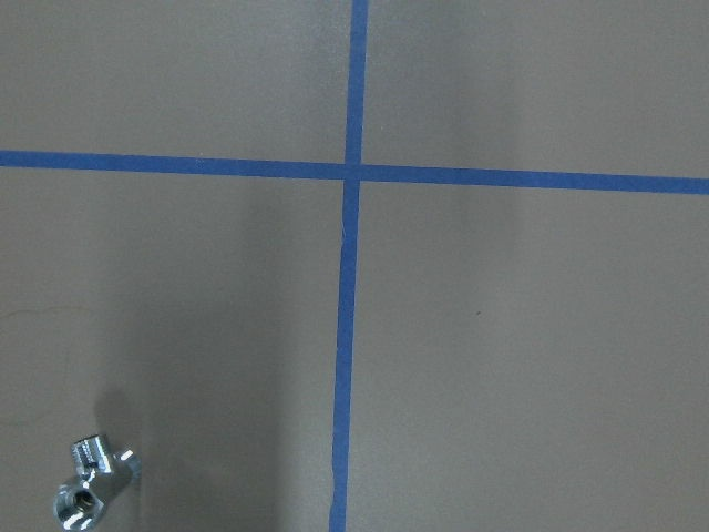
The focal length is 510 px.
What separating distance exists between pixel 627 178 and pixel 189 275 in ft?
0.916

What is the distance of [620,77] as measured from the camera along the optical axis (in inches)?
12.62

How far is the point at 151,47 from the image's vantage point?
1.038 ft

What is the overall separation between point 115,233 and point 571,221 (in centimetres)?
28.2

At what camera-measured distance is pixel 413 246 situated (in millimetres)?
317

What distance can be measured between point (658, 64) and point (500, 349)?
0.206 meters

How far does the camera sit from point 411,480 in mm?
315

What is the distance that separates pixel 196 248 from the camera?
315mm

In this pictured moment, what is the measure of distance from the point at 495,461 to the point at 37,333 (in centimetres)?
29.3

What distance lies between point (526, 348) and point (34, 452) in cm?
30.9

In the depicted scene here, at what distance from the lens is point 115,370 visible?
1.028 ft

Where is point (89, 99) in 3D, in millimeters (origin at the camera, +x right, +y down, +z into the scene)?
(-164, -102, 315)

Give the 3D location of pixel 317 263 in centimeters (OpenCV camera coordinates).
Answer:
(-2.3, 0.0, 31.6)

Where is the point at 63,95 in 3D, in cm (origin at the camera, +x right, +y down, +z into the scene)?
(-18.0, -10.4, 31.5)

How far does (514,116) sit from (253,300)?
0.199 meters

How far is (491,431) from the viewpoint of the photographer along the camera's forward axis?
0.316 m

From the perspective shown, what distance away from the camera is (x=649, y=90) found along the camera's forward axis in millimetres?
321

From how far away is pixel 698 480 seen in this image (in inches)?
12.51
